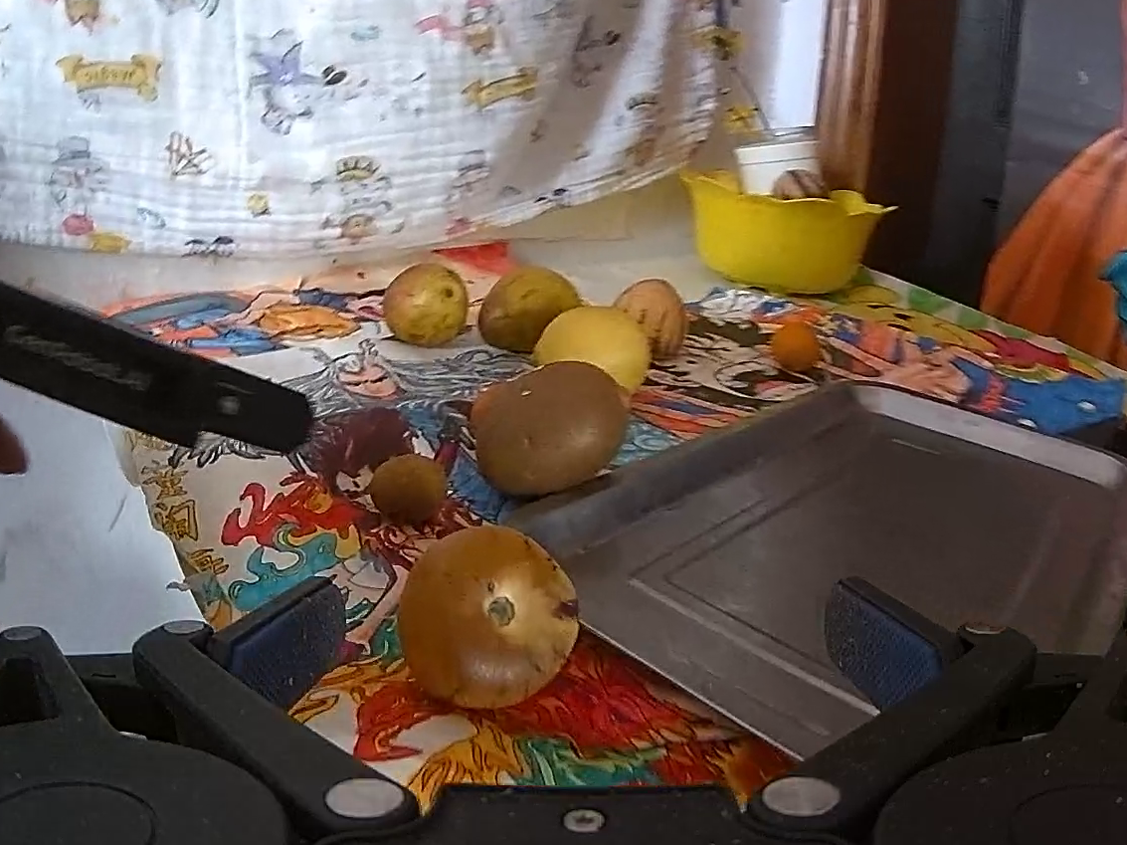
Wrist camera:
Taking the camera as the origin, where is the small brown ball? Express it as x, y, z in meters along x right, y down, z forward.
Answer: (-0.065, 0.030, 0.272)
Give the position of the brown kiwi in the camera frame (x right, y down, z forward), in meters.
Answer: (-0.011, 0.008, 0.279)
